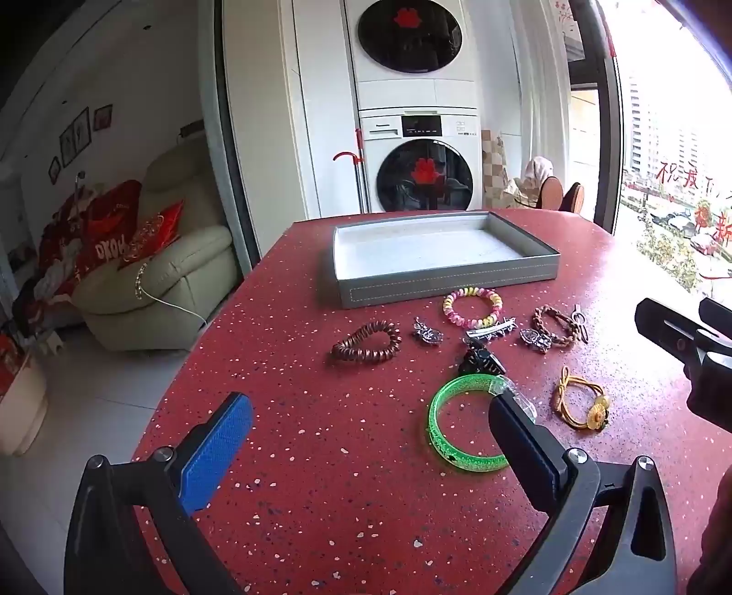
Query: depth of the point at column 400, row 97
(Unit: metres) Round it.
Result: Seen from the camera, the point at column 400, row 97 lies at a depth of 1.05 metres.
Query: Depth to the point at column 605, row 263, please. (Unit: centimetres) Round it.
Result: The point at column 605, row 263 has a depth from the camera of 35 centimetres.
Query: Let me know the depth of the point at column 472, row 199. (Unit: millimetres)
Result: Along the camera's viewing axis, the point at column 472, row 199 is 1343 millimetres out.
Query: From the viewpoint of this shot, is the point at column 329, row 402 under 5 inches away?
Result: No
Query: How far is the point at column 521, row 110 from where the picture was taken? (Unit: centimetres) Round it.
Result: The camera sees the point at column 521, row 110 at a depth of 108 centimetres.
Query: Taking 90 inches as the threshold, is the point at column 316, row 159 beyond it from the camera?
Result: No
